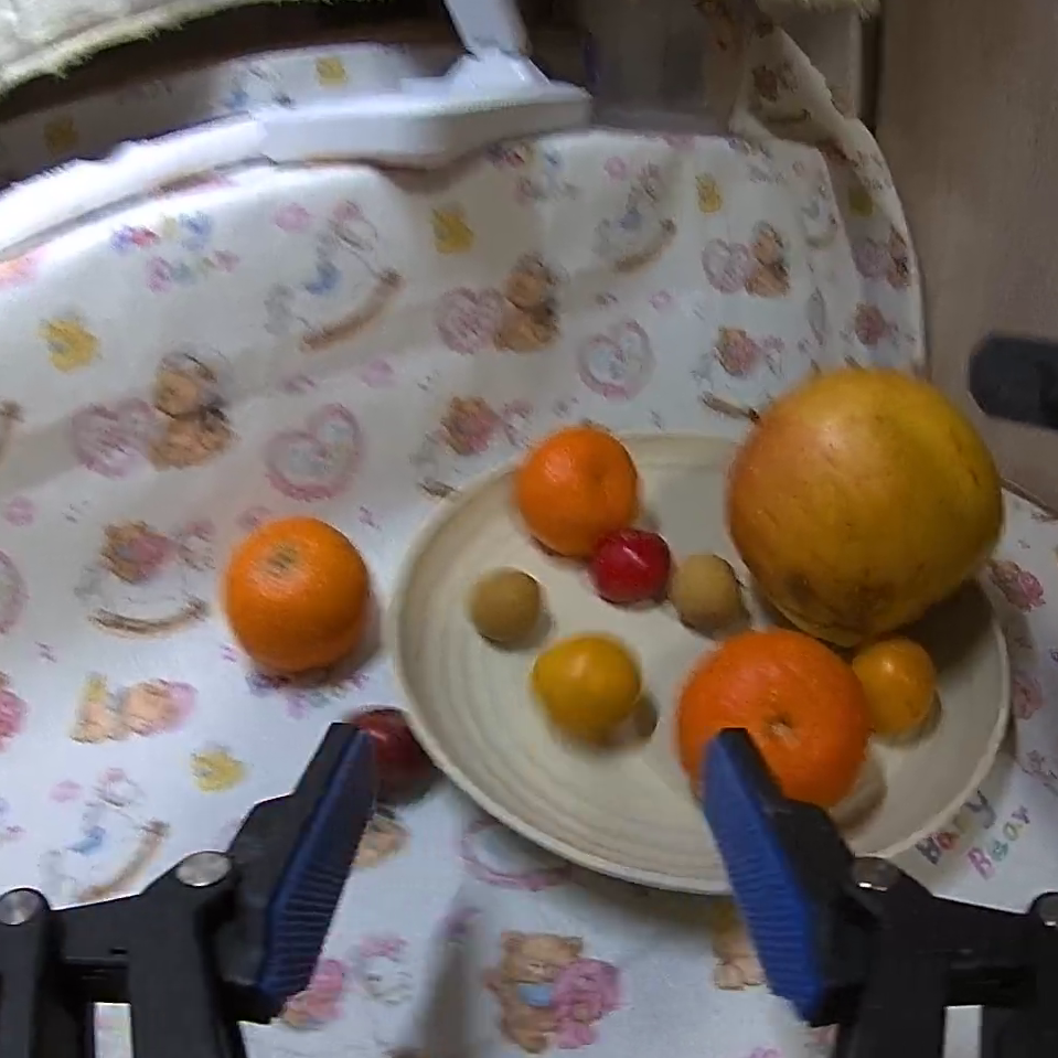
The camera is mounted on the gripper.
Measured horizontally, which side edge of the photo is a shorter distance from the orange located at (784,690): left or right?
right

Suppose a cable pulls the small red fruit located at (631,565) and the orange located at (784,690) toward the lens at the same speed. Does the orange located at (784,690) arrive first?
yes

